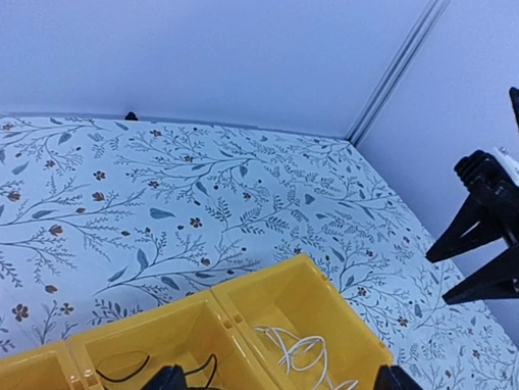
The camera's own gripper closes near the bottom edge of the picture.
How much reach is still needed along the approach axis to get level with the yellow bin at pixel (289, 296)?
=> 22.7 centimetres
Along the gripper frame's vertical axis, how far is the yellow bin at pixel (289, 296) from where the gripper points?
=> 15.7 centimetres down
